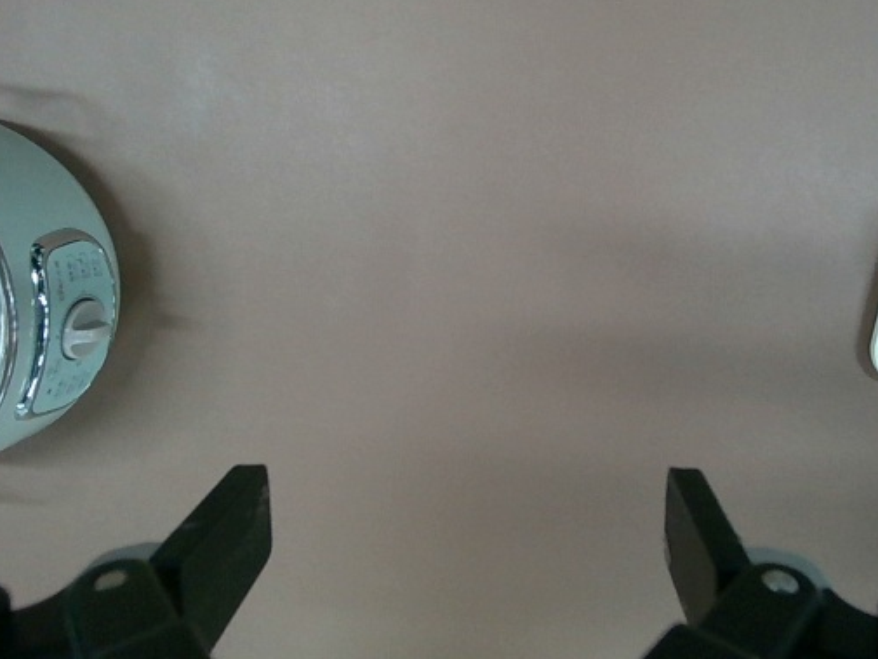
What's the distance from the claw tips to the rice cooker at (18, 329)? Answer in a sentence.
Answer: Distance from the claw tips to the rice cooker at (18, 329) is estimated at 36.2 centimeters.
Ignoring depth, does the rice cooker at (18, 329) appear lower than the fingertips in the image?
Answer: No.
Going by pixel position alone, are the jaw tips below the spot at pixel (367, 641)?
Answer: No.
